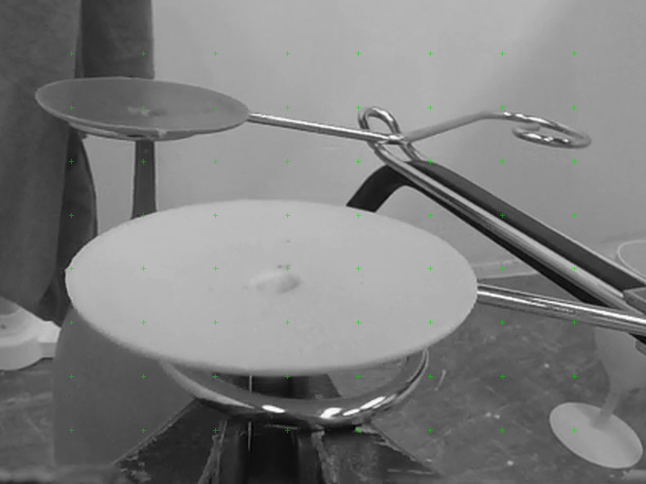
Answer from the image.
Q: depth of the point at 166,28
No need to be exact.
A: 19 inches
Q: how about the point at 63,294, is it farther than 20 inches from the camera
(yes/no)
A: no
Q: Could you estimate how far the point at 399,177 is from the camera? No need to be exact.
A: 9 inches
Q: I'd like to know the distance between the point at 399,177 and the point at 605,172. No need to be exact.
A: 24 inches
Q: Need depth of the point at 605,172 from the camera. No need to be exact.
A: 30 inches
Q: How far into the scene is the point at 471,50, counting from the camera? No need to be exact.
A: 23 inches
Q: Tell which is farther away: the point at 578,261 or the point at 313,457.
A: the point at 578,261
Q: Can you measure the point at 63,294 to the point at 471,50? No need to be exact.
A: 18 inches
